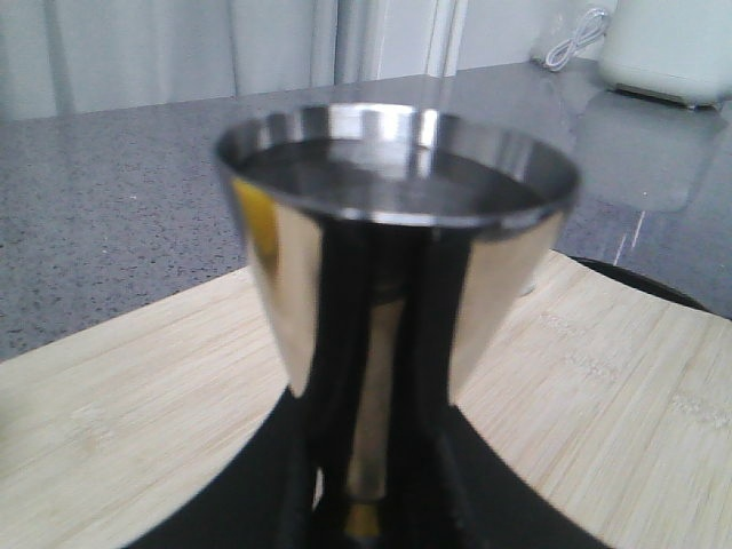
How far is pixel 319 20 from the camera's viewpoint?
67.7 cm

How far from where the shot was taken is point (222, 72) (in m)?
0.604

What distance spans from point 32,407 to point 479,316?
0.548 ft

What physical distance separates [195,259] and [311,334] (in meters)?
0.252

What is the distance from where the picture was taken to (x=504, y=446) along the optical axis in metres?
0.189

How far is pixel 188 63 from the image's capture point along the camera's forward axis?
56.8cm

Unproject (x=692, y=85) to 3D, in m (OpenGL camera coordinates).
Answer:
(0.473, 0.241, -0.828)

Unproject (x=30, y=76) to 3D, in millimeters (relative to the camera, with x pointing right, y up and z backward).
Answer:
(-285, 148, -482)

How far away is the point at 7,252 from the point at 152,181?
117mm

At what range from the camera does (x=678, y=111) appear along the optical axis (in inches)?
32.88

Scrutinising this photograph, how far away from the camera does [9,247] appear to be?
29.4 cm

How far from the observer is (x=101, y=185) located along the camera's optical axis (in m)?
0.376

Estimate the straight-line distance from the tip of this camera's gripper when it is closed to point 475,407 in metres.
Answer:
0.099

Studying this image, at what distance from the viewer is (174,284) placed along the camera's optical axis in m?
0.283

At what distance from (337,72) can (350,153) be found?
0.675 meters

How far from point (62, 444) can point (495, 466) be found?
0.145 metres

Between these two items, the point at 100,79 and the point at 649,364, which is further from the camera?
the point at 100,79

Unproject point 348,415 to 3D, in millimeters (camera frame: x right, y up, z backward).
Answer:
(-2, -22, -74)

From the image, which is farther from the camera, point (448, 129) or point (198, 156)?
point (198, 156)

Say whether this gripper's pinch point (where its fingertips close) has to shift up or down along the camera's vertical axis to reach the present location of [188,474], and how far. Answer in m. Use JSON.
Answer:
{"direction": "down", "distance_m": 0.032}

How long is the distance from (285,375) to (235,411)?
2.4 cm

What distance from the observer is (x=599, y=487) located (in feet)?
0.585

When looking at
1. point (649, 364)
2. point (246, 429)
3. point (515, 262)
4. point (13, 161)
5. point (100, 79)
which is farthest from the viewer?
point (100, 79)

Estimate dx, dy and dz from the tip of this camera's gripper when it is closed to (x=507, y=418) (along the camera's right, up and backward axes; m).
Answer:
(0.050, -0.026, -0.085)

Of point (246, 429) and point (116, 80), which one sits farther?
point (116, 80)

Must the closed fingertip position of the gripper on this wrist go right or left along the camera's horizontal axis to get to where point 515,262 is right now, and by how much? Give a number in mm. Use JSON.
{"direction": "right", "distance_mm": 19}

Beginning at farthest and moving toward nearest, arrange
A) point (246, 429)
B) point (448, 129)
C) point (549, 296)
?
point (549, 296) → point (246, 429) → point (448, 129)
